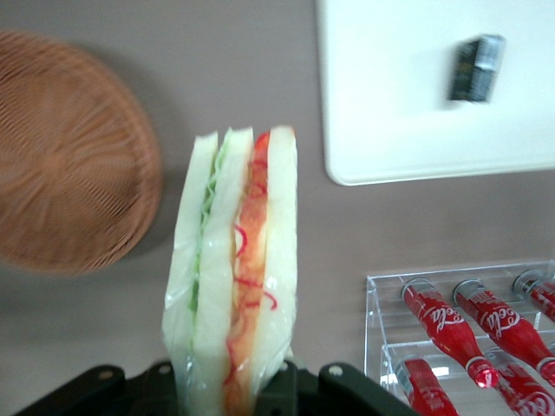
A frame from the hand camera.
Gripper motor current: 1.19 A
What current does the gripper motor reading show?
1.19 A

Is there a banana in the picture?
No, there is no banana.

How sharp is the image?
Somewhat blurry

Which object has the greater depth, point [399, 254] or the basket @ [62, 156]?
Point [399, 254]

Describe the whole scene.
A black gripper holds a wrapped sandwich above a grey surface. A round woven basket is on the left, and a white tray with a small dark item on it is at the upper right. At the lower right, a clear container holds several red bottles with white lettering.

